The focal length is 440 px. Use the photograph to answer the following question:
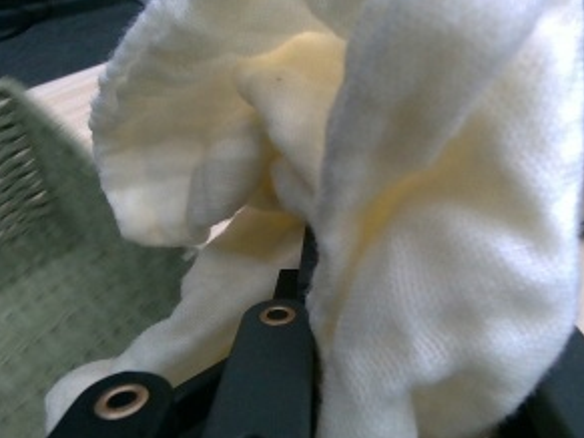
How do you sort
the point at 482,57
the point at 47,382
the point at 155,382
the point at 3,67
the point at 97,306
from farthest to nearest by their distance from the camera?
the point at 3,67
the point at 97,306
the point at 47,382
the point at 155,382
the point at 482,57

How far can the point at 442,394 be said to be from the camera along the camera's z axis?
0.061 meters

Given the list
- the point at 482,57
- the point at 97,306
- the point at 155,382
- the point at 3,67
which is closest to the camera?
the point at 482,57

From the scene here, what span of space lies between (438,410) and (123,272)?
29.5 cm

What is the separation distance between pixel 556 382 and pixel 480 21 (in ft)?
0.163

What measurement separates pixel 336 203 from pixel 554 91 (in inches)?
1.27

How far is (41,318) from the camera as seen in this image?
0.993 feet

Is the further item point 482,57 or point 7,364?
point 7,364

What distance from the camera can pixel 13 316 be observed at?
0.302m

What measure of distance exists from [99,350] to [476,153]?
29.5 centimetres

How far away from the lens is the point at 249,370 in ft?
0.217

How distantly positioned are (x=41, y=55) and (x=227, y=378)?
1822 mm

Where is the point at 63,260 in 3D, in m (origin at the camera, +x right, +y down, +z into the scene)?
(-0.162, 0.029, 0.330)

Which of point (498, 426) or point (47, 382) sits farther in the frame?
point (47, 382)

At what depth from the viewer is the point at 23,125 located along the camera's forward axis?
29.1 cm

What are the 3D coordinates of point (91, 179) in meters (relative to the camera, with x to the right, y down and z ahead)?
(-0.118, -0.023, 0.273)

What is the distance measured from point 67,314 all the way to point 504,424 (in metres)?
0.304

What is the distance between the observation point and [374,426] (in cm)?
6.1

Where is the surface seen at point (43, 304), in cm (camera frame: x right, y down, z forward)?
(-16.4, 5.7, 30.8)

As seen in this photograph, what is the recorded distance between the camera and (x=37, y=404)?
0.270 meters

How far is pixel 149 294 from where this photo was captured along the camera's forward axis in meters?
0.312

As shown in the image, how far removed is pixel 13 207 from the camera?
32.7 cm

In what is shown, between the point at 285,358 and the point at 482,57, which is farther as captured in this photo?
the point at 285,358
